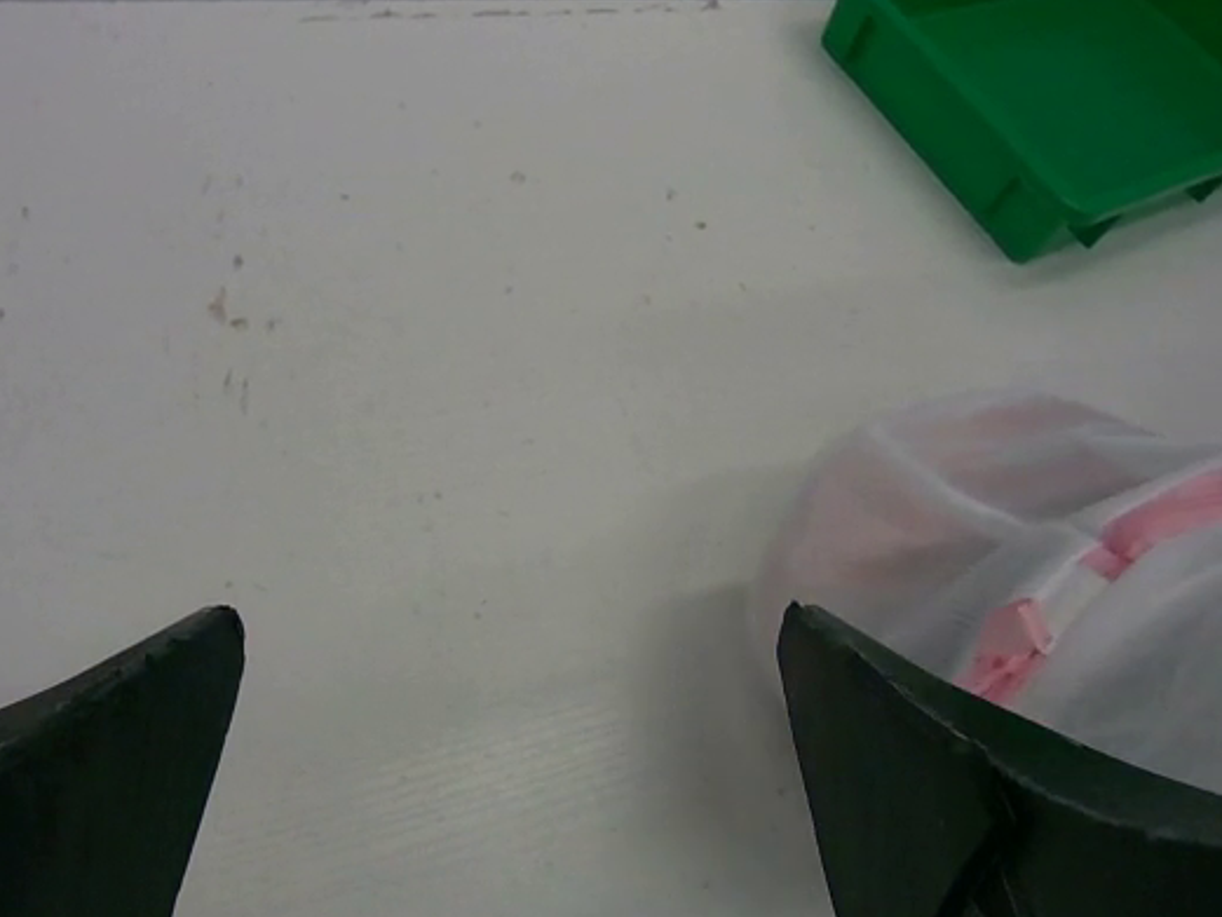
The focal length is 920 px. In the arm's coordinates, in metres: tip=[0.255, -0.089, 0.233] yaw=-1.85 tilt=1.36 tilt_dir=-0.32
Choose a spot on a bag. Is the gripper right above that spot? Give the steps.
Bag: at (1075, 575)
Going straight down, the gripper lands at: (442, 824)
Error right in the picture: about 0.142 m
Error up in the picture: about 0.034 m
Picture right, in the arm's axes = (cos(yaw), sin(yaw)) = (cos(-1.85), sin(-1.85)) = (-0.276, -0.961)
Picture up, in the arm's axes = (-sin(yaw), cos(yaw)) = (0.961, -0.276)
Move = error right * picture right + error up * picture up = 0.142 * (-0.276, -0.961) + 0.034 * (0.961, -0.276) = (-0.007, -0.146) m
Goal = tip + move = (0.255, -0.089) + (-0.007, -0.146) = (0.248, -0.235) m
Length of the move = sqrt((-0.007)^2 + (-0.146)^2) = 0.146 m
Lined up (within 0.02 m)? 0.146 >= 0.02, so no
